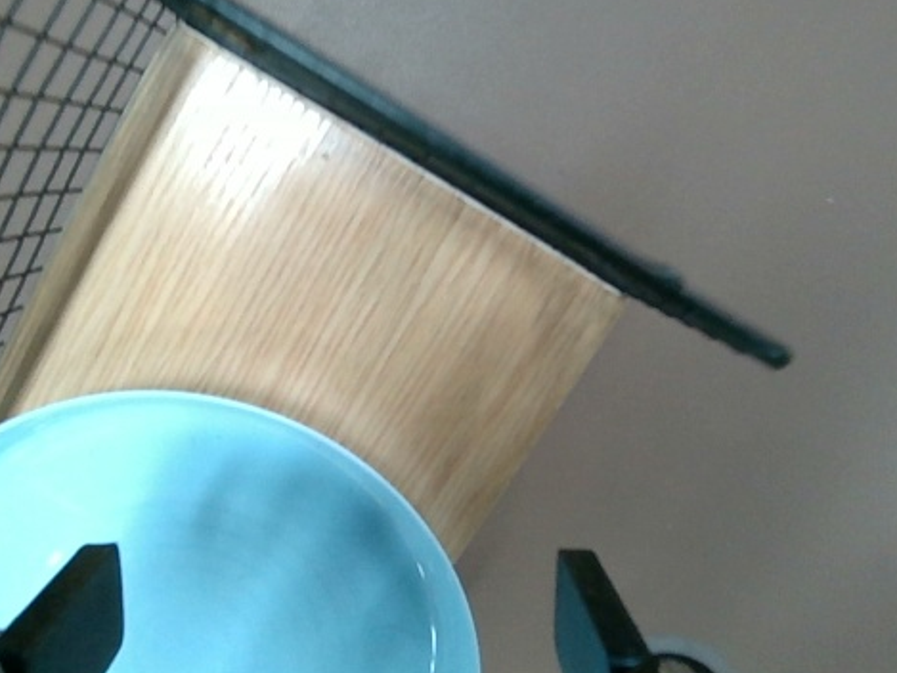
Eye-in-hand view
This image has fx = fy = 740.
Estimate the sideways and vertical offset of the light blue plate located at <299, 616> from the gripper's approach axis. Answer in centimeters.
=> Left by 1.8 centimeters / down by 4.5 centimeters.
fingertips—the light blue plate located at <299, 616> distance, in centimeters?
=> Roughly 7.5 centimeters.
